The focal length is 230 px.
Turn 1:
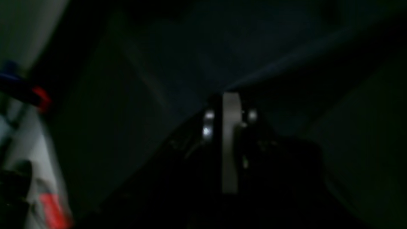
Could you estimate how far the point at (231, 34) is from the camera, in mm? About 222mm.
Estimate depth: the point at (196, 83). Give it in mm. 241mm, roughly.
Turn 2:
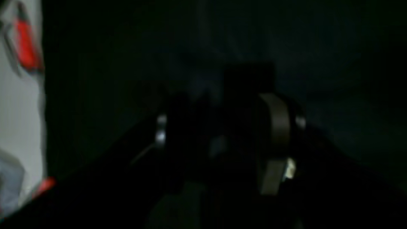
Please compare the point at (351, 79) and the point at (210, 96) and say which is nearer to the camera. Looks like the point at (351, 79).
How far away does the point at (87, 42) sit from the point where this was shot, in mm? 312mm or so.
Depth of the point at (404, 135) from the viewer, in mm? Close to 134mm.
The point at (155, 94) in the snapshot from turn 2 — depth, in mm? That's 245mm.
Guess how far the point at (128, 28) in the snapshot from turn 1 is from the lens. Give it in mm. Roughly 342mm from the viewpoint.
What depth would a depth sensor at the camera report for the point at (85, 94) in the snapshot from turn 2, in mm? Looks like 299mm.
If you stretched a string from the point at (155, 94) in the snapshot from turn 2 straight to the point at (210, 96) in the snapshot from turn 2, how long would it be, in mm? About 65mm, straight-line.
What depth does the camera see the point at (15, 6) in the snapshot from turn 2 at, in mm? The camera is 397mm from the point at (15, 6) in the snapshot from turn 2.
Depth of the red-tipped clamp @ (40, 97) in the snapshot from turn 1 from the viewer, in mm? Looks like 482mm.
